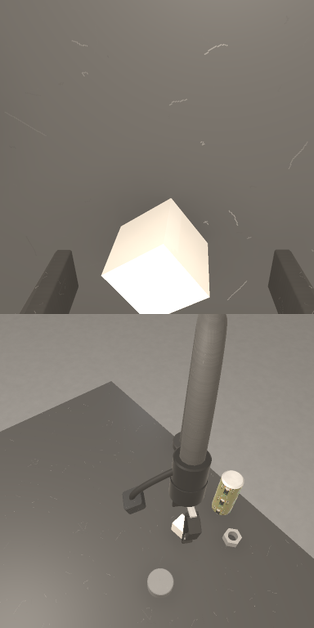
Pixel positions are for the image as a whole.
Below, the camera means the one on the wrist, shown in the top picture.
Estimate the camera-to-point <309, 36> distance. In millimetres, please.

Estimated at 113 mm.

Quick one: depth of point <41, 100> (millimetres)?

Its depth is about 141 mm.

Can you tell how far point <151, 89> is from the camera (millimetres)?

Close to 131 mm.

